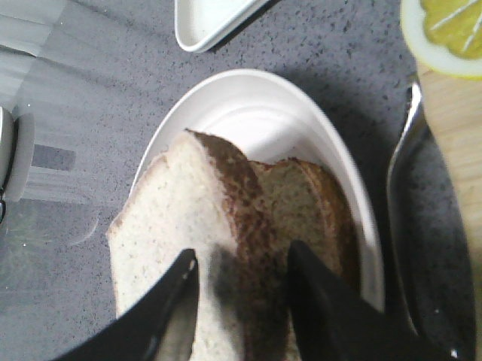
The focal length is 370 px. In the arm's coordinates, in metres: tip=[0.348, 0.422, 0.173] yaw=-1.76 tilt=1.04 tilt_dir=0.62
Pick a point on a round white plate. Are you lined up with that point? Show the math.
Round white plate: at (253, 108)
Spot straight below the gripper: (248, 273)
Gap right in the picture ≈ -0.040 m
Gap up in the picture ≈ 0.084 m
Picture right, in the arm's axes = (cos(yaw), sin(yaw)) = (cos(-1.76), sin(-1.76)) = (-0.188, -0.982)
Picture up, in the arm's axes = (-sin(yaw), cos(yaw)) = (0.982, -0.188)
Move = gap right · picture right + gap up · picture up = -0.040 · (-0.188, -0.982) + 0.084 · (0.982, -0.188) = (0.090, 0.023) m
Goal = tip + move = (0.348, 0.422) + (0.090, 0.023) = (0.438, 0.445) m
Distance to move = √(0.090² + 0.023²) = 0.093 m
Lined up (within 0.02 m)? 0.093 ≥ 0.02, so no
